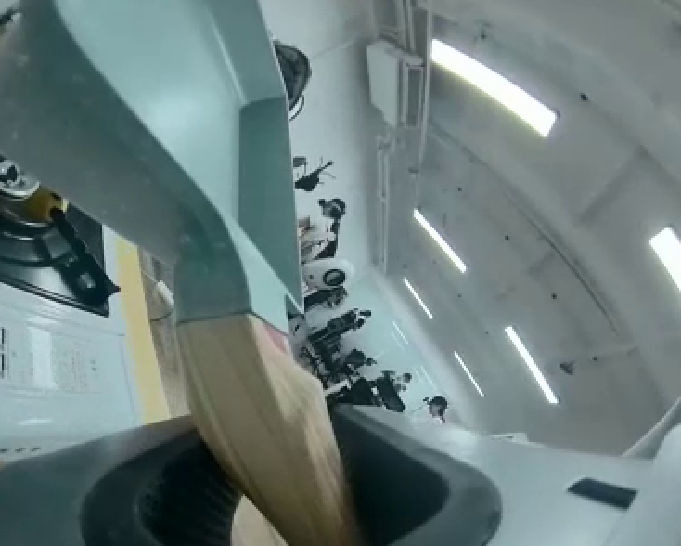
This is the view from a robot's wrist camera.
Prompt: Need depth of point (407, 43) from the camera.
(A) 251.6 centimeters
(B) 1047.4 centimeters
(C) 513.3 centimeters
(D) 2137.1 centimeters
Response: A

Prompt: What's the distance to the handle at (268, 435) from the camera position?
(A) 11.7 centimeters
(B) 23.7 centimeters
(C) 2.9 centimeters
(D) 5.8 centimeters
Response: D

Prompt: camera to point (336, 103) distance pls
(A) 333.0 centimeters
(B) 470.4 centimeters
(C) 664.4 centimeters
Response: A

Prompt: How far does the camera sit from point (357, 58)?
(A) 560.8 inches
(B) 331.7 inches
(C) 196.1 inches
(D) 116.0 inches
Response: D

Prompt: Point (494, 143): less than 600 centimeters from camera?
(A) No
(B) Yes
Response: B

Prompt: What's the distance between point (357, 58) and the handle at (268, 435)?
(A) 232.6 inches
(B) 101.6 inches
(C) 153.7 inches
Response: C

